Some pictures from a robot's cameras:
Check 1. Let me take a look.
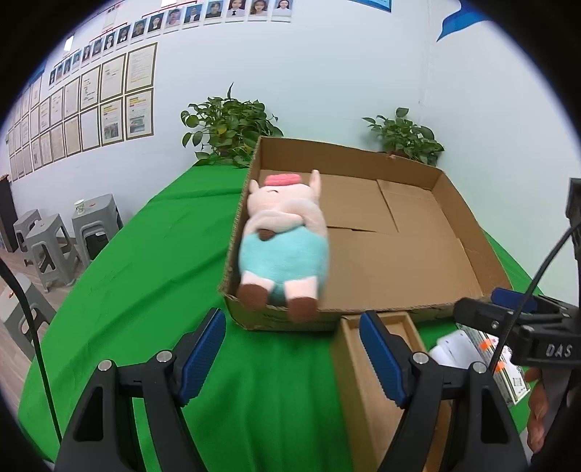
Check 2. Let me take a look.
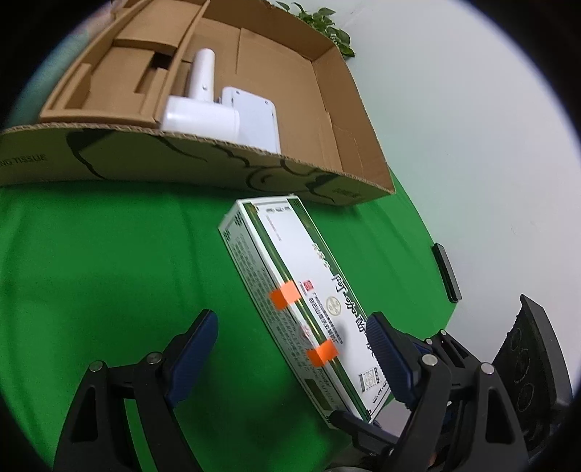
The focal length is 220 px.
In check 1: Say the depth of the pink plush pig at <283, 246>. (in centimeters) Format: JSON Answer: {"result_cm": 21.0}
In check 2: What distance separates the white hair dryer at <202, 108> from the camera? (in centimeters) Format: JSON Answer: {"result_cm": 11.3}
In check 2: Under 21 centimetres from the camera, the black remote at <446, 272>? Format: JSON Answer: {"result": false}
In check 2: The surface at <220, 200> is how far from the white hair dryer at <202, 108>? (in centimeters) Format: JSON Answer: {"result_cm": 7.5}
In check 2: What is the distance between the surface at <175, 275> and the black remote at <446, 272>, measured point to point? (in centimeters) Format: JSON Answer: {"result_cm": 54.7}
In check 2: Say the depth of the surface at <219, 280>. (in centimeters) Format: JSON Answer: {"result_cm": 14.2}
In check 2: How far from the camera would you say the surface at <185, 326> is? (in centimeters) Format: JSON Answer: {"result_cm": 11.5}
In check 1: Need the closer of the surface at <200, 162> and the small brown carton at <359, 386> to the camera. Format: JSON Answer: {"result": "small brown carton at <359, 386>"}
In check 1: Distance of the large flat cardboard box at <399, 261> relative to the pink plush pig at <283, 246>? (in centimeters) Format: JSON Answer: {"result_cm": 22.1}
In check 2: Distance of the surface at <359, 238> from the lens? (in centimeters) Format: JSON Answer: {"result_cm": 26.7}
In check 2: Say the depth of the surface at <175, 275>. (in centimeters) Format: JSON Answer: {"result_cm": 12.4}
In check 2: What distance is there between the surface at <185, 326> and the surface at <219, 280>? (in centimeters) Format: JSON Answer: {"result_cm": 3.9}
